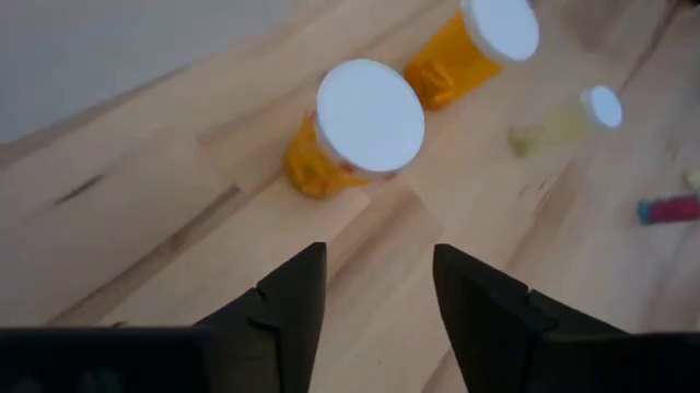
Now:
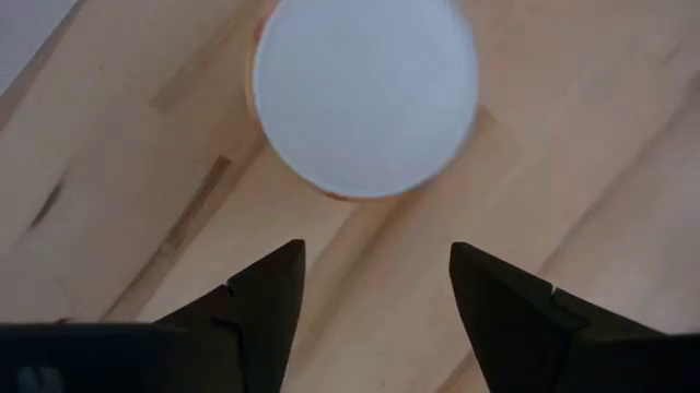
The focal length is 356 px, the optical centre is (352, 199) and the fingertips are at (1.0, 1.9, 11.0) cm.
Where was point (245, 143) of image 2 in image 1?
[255, 181]
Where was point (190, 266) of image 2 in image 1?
[180, 269]
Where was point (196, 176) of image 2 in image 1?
[211, 195]
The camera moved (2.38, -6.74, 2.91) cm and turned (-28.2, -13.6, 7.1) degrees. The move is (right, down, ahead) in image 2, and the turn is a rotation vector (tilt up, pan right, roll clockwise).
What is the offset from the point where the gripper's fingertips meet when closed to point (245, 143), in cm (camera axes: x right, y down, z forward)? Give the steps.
Match in image 1: (255, 181)
Lens distortion: small
Corrected for the turn = (255, 181) rotated by (28.2, 13.6, -7.1) degrees = (322, -2)
Disparity in y = -2 − 143 = -145 px
Pixels from centre = -2 − 199 = -201 px
Depth = (focal length × move down − pixels from centre × move ahead) / disparity = (356 × (-6.74) − (-201) × 2.91) / (-145) = (-2399.44 − (-584.91)) / (-145) = -1814.53 / (-145) = 12.5 cm
Right of the camera = (x − centre x) × depth / focal length = (245 − 352) × 12.5 / 356 = -3.8 cm
Down from the camera = (y − centre y) × depth / focal length = (143 − 199) × 12.5 / 356 = -2.0 cm
Offset = (right, down, depth) − fingertips = (-3.8, -2.0, 12.5) − (1.0, 1.9, 11.0) = (-4.8, -3.9, 1.5) cm
Between the fingers? no
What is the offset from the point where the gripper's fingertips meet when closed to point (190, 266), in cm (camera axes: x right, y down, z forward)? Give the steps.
Match in image 1: (180, 269)
Lens distortion: small
Corrected for the turn = (180, 269) rotated by (28.2, 13.6, -7.1) degrees = (273, 106)
Disparity in y = 106 − 266 = -160 px
Pixels from centre = 106 − 199 = -93 px
Depth = (focal length × move down − pixels from centre × move ahead) / disparity = (356 × (-6.74) − (-93) × 2.91) / (-160) = (-2399.44 − (-270.63)) / (-160) = -2128.81 / (-160) = 13.3 cm
Right of the camera = (x − centre x) × depth / focal length = (190 − 352) × 13.3 / 356 = -6.1 cm
Down from the camera = (y − centre y) × depth / focal length = (266 − 199) × 13.3 / 356 = 2.5 cm
Offset = (right, down, depth) − fingertips = (-6.1, 2.5, 13.3) − (1.0, 1.9, 11.0) = (-7.1, 0.6, 2.3) cm
Between the fingers? no
